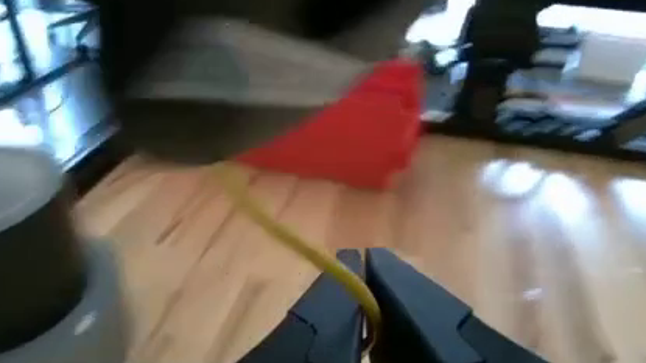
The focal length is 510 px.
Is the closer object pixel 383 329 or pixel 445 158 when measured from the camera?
pixel 383 329

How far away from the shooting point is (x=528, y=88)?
0.652 metres

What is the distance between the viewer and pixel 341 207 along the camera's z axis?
47.7 cm

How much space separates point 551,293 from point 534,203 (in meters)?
0.127

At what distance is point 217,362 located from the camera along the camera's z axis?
0.323 meters

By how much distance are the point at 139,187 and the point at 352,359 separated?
18.34 inches

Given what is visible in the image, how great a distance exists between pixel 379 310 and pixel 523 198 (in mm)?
461

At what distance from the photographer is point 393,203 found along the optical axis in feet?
1.595

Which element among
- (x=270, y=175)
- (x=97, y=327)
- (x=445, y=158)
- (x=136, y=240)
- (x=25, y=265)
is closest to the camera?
(x=25, y=265)

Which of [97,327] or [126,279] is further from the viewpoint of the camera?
[126,279]

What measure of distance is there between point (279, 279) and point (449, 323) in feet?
1.086

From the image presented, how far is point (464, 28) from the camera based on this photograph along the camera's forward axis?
0.527 meters

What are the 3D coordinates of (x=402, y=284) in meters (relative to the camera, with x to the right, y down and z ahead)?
(0.013, 0.017, 0.082)

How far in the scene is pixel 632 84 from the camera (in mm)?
617

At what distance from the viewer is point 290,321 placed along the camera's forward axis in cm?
6.9

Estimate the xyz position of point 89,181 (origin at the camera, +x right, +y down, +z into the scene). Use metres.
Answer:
(-0.229, 0.000, 0.485)

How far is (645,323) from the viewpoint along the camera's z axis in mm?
369
